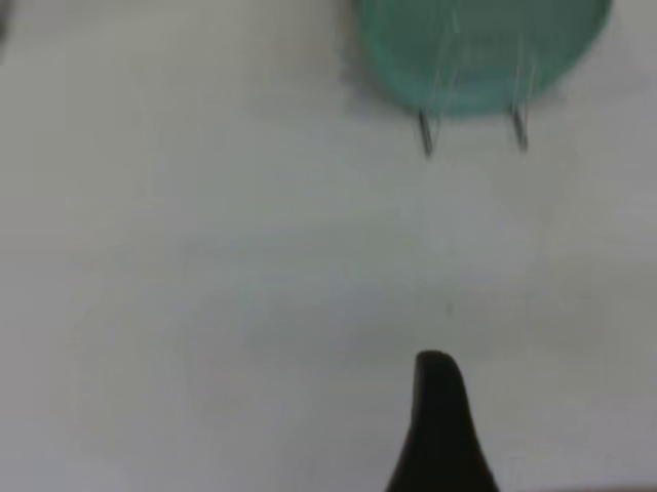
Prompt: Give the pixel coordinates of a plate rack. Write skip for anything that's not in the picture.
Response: x=425, y=132

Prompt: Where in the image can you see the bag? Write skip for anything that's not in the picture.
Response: skip

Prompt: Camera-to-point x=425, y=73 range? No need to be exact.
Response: 549 millimeters

